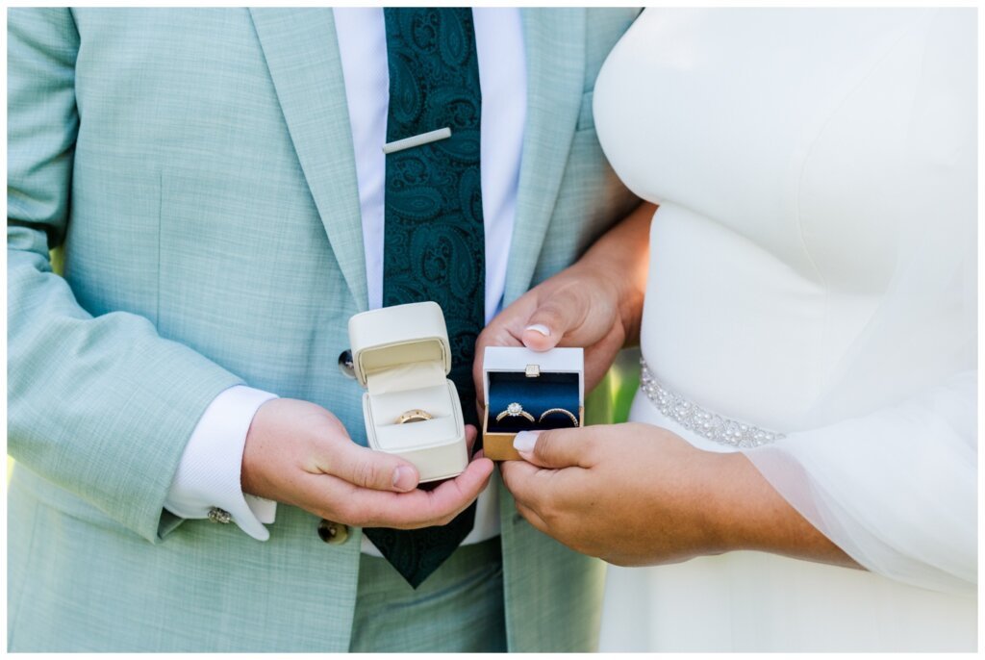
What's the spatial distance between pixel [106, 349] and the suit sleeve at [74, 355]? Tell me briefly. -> Roughly 21 millimeters.
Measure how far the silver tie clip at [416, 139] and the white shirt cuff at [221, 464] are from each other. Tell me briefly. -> My estimate is 258 millimeters.
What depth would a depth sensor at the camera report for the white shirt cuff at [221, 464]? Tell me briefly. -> Looks like 869 millimeters.
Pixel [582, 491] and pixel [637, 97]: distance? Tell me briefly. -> Approximately 266 millimeters.
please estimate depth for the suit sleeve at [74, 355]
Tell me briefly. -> It's roughly 867 millimeters from the lens.
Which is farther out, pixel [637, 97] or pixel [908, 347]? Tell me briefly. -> Pixel [637, 97] is the more distant one.
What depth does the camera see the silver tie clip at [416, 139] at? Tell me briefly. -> The silver tie clip at [416, 139] sits about 893 millimeters away.
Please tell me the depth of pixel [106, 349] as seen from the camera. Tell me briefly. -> Somewhere near 875 millimeters.
